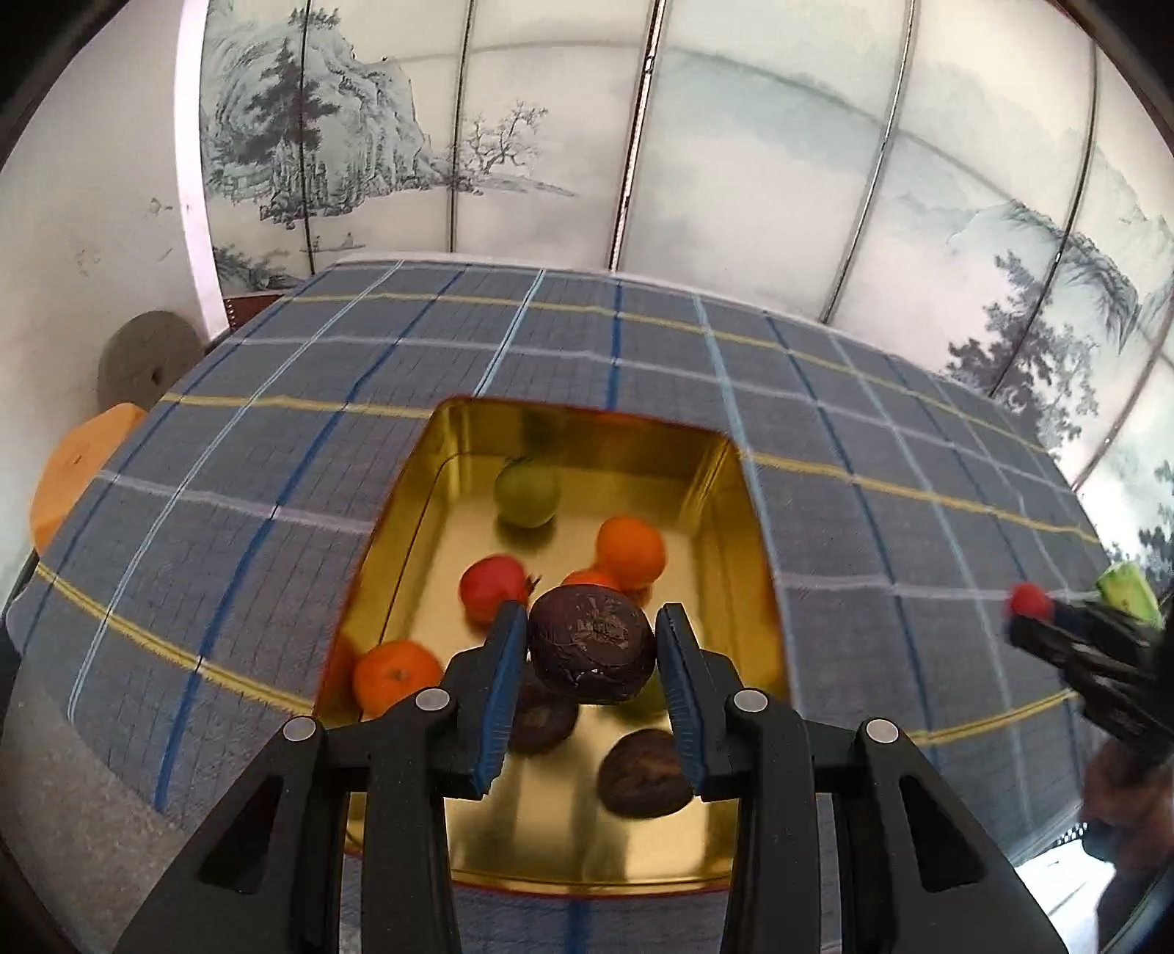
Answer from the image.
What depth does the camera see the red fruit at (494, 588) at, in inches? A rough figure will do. 8 in
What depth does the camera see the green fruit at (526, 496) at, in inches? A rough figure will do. 9 in
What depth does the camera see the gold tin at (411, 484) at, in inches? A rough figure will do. 8 in
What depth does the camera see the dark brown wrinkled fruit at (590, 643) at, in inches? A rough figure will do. 4 in
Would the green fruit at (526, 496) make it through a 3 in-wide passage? Yep
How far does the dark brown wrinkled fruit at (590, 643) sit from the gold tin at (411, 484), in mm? 145 mm
